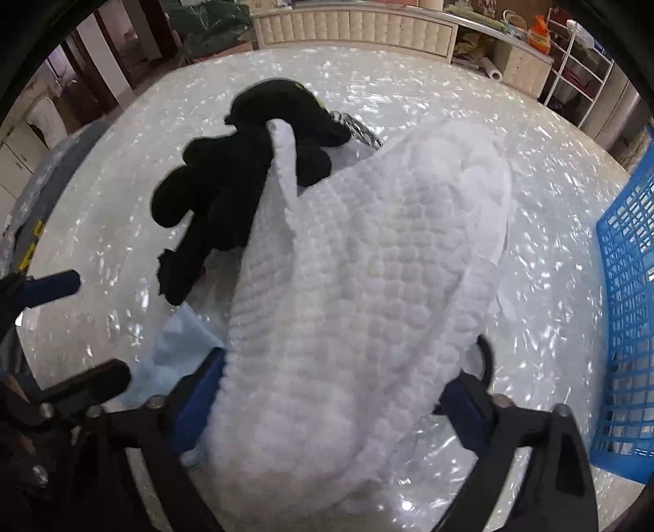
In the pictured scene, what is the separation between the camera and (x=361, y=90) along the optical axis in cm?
17.0

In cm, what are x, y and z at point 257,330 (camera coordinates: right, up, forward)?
(-2.5, -1.8, 8.5)

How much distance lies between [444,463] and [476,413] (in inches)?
1.58

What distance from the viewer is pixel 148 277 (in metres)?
0.118

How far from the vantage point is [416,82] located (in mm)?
177

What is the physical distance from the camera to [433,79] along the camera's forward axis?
0.596ft

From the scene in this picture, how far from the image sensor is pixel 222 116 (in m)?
0.170

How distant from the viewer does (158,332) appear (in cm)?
10.6

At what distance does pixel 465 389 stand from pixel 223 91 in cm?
30.8

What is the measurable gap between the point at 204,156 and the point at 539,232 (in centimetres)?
19.0

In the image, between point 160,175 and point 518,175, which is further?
point 160,175

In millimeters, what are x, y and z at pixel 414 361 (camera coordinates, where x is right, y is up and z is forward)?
(26, -25, 71)

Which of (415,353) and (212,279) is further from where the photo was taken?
(212,279)

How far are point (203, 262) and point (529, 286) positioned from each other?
17.3 centimetres

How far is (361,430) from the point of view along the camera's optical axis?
0.067 metres

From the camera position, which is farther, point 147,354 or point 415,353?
point 147,354

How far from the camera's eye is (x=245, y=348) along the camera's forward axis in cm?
8.6
